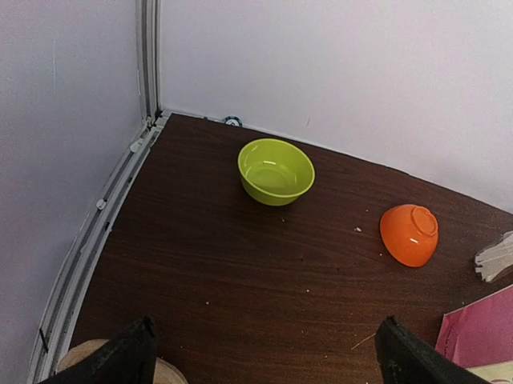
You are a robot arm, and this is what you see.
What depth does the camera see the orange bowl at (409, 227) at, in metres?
approx. 0.382 metres
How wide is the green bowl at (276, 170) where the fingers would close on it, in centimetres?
approx. 11.1 centimetres
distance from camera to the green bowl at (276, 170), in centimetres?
approx. 43.2 centimetres
